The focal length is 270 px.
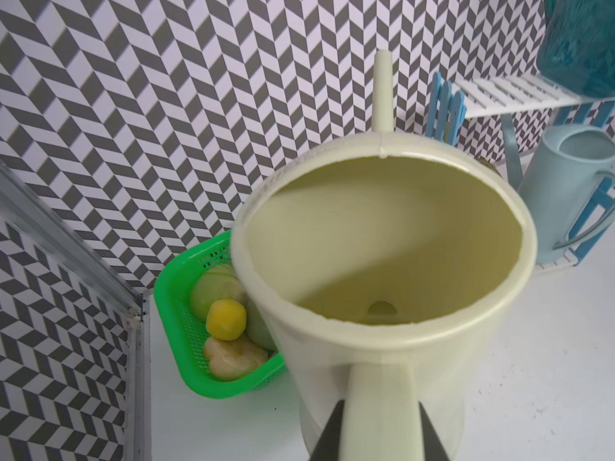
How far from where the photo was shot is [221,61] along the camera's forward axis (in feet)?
1.422

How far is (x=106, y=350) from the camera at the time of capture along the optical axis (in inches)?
18.36

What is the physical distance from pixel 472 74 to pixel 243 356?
0.697 metres

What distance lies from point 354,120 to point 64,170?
0.458m

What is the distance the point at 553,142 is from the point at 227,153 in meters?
0.534

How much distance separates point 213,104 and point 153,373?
407mm

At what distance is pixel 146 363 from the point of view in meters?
0.486

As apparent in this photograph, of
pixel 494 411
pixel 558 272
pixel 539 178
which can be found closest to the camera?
pixel 494 411

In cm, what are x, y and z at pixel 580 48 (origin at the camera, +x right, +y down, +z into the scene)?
(40.9, -26.0, 35.9)

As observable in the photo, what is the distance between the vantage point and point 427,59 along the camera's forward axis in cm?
52.5

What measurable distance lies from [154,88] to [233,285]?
28.2 cm

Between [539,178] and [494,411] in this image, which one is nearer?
[494,411]

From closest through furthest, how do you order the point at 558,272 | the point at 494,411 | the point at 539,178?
the point at 494,411 < the point at 539,178 < the point at 558,272

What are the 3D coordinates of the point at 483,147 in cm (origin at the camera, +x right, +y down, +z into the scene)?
(49.4, -21.9, 70.4)

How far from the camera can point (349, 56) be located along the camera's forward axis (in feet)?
1.584

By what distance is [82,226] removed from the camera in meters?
0.481

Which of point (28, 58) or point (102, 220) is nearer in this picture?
point (28, 58)

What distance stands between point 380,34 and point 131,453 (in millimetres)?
713

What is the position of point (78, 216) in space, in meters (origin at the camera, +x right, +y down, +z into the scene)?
(-0.334, -0.019, 0.470)

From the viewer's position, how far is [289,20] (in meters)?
0.428

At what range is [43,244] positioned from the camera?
0.421 meters

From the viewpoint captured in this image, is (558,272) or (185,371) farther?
(558,272)

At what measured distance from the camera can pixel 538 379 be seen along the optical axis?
347 millimetres
